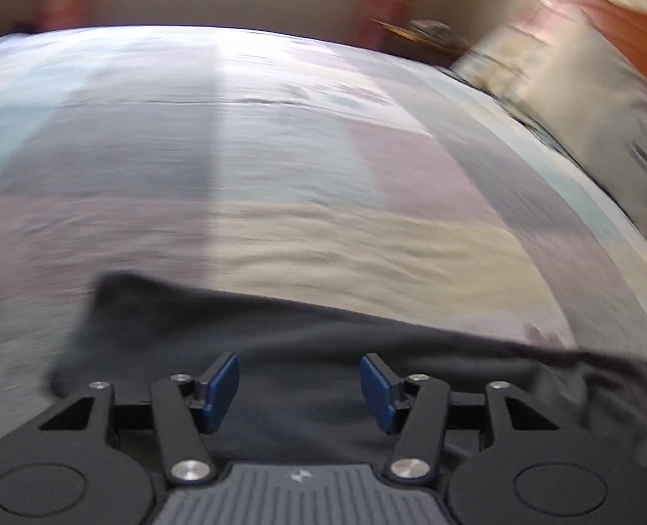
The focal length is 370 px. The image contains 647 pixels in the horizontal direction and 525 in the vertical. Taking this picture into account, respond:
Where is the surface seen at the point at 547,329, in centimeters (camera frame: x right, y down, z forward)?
(21.4, 6.2, 30.5)

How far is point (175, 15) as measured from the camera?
62.27 inches

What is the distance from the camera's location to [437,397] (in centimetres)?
8.9

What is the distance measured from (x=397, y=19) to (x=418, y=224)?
1970mm

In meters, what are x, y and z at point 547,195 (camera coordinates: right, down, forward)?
(0.386, -0.117, 0.550)

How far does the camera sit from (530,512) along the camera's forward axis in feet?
0.15

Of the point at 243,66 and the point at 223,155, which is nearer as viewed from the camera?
the point at 223,155

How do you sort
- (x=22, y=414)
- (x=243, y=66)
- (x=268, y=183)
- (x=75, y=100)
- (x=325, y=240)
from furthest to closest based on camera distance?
(x=243, y=66), (x=75, y=100), (x=268, y=183), (x=325, y=240), (x=22, y=414)

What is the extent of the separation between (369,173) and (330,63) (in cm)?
55.0

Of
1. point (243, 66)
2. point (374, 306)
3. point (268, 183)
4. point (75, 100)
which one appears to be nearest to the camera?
point (374, 306)

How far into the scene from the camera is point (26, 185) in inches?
10.42

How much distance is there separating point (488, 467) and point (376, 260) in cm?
25.4

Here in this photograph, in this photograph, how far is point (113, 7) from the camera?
56.20 inches

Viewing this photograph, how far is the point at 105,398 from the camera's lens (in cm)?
7.7

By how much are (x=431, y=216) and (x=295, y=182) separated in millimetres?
147

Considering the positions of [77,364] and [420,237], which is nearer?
[77,364]

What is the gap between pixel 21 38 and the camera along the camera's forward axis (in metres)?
0.73

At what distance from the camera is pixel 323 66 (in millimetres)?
764

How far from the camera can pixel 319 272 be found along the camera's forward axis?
280mm

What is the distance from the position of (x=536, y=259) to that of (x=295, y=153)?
0.999ft

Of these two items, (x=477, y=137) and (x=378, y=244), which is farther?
(x=477, y=137)

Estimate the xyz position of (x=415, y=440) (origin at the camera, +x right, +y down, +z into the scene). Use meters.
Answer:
(0.019, 0.036, 0.069)
